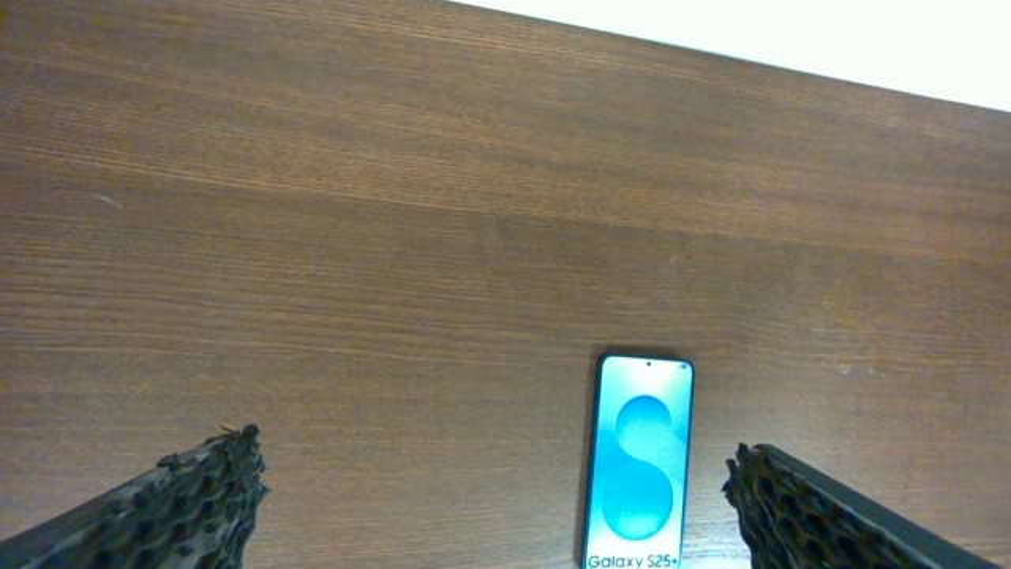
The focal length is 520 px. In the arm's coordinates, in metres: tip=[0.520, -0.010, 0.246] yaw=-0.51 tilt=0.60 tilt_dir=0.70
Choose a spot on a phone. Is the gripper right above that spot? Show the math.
Phone: at (637, 487)
Where the gripper would land: (413, 371)
Error right in the picture ~ 0.159 m
Error up in the picture ~ -0.082 m
Picture right, in the arm's axes = (cos(yaw), sin(yaw)) = (cos(-0.51), sin(-0.51)) = (0.873, -0.488)
Picture up, in the arm's axes = (-sin(yaw), cos(yaw)) = (0.488, 0.873)
Move = error right * picture right + error up * picture up = 0.159 * (0.873, -0.488) + (-0.082) * (0.488, 0.873) = (0.099, -0.149) m
Goal = tip + move = (0.520, -0.010) + (0.099, -0.149) = (0.619, -0.159) m
Length of the move = sqrt(0.099**2 + (-0.149)**2) = 0.179 m
Lined up (within 0.02 m)? 0.179 >= 0.02, so no
